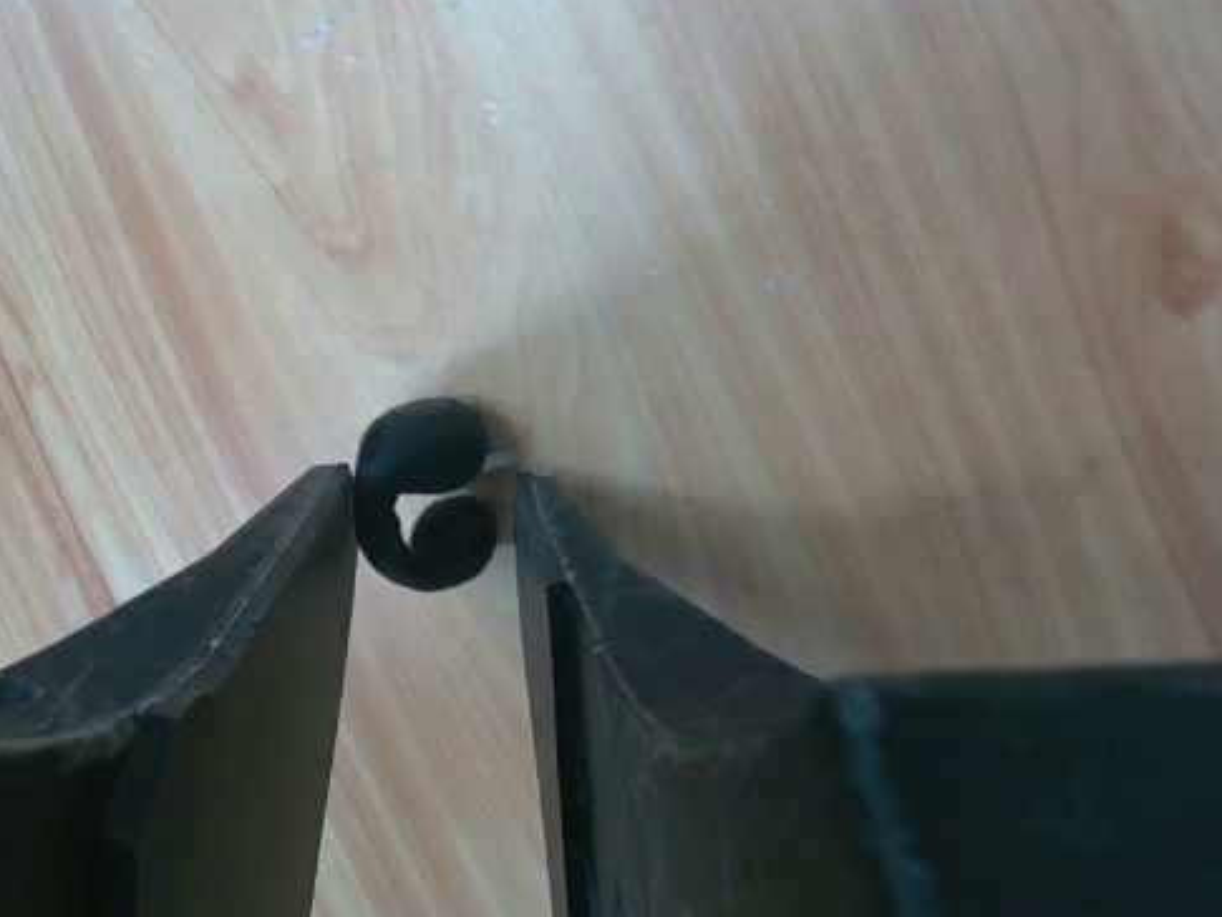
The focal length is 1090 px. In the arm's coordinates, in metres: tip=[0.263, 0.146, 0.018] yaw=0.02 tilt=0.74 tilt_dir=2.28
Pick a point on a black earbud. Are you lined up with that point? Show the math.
Black earbud: at (427, 444)
Going straight down, the gripper lands at: (442, 500)
Offset right in the image ~ -0.001 m
Offset up in the image ~ 0.009 m
Image right, in the arm's axes = (cos(yaw), sin(yaw)) = (cos(0.02), sin(0.02)) = (1.000, 0.020)
Image up, in the arm's axes = (-sin(yaw), cos(yaw)) = (-0.020, 1.000)
Move = offset right * image right + offset up * image up = -0.001 * (1.000, 0.020) + 0.009 * (-0.020, 1.000) = (-0.001, 0.009) m
Target = tip + move = (0.263, 0.146) + (-0.001, 0.009) = (0.262, 0.155) m
Length of the move = sqrt((-0.001)**2 + 0.009**2) = 0.009 m
Lined up (within 0.02 m)? 0.009 < 0.02, so yes
